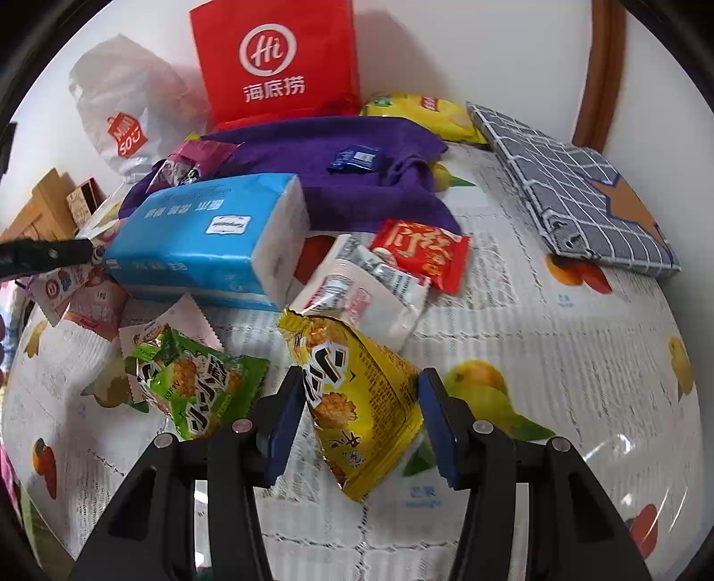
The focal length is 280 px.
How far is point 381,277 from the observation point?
161 mm

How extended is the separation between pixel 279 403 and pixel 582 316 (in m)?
0.21

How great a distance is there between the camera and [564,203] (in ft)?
0.66

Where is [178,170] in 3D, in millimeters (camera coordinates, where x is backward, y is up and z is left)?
(-228, 149, 205)

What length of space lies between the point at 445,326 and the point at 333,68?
33.9 cm

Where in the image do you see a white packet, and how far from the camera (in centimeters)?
[362, 291], 15.0 centimeters

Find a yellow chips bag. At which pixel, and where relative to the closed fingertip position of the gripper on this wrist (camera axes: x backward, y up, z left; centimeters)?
(424, 112), offset (-18.9, 31.2, -8.8)

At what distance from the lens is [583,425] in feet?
0.38

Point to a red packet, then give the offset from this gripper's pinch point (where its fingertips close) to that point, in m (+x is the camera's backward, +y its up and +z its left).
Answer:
(424, 255), offset (-0.041, 0.068, -0.038)

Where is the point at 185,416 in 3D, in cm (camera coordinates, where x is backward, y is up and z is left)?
(-10.0, -5.2, 8.2)

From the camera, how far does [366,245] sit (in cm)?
20.5

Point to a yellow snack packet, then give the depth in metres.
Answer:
[357, 402], 0.092 metres

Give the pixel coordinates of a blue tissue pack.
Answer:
(210,242)

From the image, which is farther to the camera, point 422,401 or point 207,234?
point 207,234

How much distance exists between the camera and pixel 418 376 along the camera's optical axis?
0.372 ft

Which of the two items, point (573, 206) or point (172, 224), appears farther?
point (573, 206)

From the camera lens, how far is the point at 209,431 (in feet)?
0.35

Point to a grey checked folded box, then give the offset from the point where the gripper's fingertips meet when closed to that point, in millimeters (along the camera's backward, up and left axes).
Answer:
(576, 188), offset (-111, 179, -262)

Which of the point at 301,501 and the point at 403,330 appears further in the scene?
the point at 403,330

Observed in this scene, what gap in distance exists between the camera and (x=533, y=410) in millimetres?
127

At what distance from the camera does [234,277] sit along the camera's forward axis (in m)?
0.14

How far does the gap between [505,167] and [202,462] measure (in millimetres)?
376

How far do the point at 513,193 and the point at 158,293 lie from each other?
0.35m
